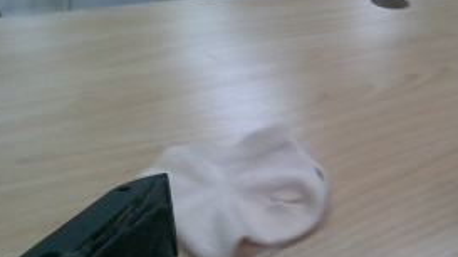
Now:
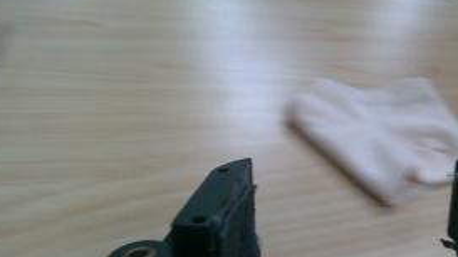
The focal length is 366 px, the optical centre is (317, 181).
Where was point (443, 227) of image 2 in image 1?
out of view
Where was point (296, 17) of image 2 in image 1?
[179, 69]
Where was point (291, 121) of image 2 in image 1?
hidden
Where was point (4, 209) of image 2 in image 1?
out of view
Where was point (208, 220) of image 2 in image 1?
on the gripper
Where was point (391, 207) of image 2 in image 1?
out of view
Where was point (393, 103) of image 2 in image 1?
[248, 157]
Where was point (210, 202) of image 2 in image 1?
on the gripper
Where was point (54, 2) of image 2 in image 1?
out of view
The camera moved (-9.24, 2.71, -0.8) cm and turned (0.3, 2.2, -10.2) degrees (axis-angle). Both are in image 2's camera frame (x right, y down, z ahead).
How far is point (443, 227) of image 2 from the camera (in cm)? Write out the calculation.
Same point in image 1: out of view, so can't triangulate
Depth ≈ 18.2 cm
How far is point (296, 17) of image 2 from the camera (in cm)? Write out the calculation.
Same point in image 1: (179, 69)
Lens distortion: small
With the camera's turn undone = (179, 69) rotated by (-0.3, -2.2, 10.2) degrees = (185, 45)
Disparity in x = 185 - 296 = -111 px
Pixels from centre = 185 - 317 = -132 px
Depth = (focal length × move right - pixels from centre × move ahead) / disparity = (366 × (-9.24) - (-132) × (-0.8)) / (-111) = (-3381.84 - 105.6) / (-111) = -3487.44 / (-111) = 31.4 cm
